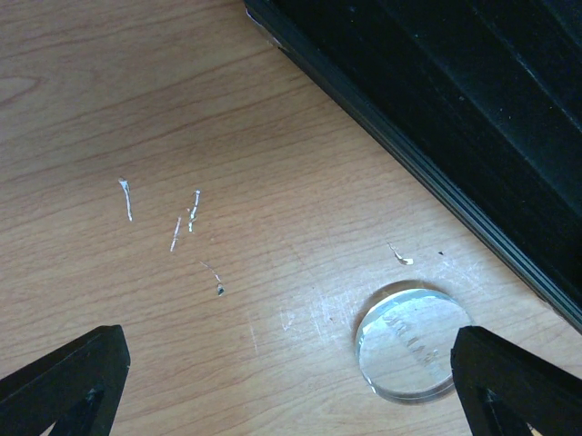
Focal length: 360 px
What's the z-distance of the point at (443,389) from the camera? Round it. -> About 0.18 m
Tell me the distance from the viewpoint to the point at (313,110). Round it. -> About 0.15 m
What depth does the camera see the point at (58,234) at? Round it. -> About 0.16 m
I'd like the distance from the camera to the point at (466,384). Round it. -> About 0.09 m
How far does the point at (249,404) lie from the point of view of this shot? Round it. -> About 0.19 m
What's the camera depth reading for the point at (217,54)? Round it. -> About 0.14 m
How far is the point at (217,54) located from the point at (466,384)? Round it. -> About 0.14 m
